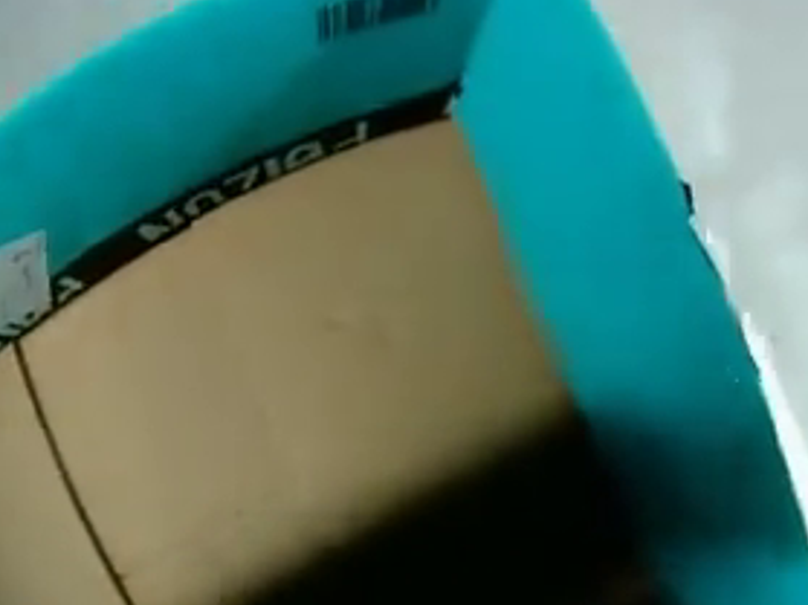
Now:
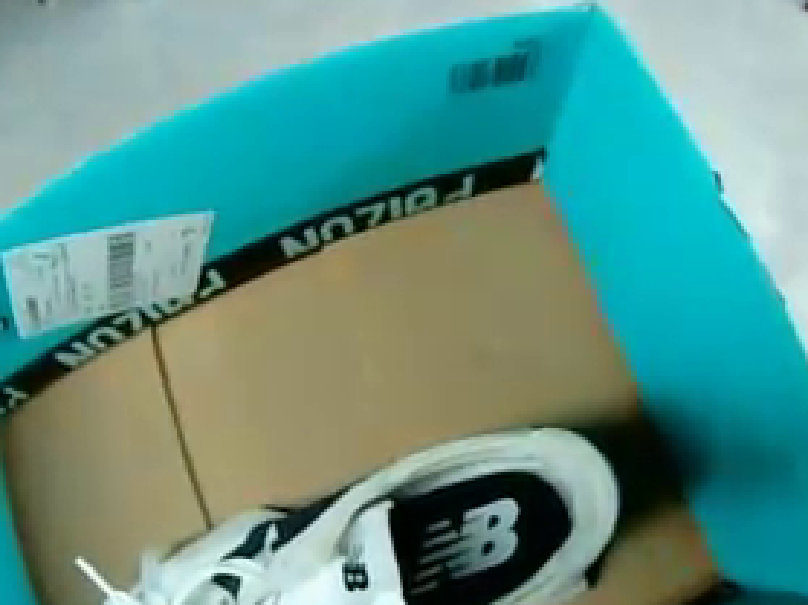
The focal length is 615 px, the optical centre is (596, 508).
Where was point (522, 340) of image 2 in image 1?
[426, 318]
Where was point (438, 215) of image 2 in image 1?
[328, 166]
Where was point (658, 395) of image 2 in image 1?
[591, 395]
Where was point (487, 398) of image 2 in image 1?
[387, 391]
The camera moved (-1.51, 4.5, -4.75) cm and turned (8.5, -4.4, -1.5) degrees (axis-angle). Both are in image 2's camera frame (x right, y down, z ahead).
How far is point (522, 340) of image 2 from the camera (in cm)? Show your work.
Match in image 1: (426, 318)
Lens distortion: too large to triangulate
Estimated depth ≈ 33.4 cm
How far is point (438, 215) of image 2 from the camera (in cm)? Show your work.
Match in image 1: (328, 166)
Lens distortion: too large to triangulate
Estimated depth ≈ 32.8 cm
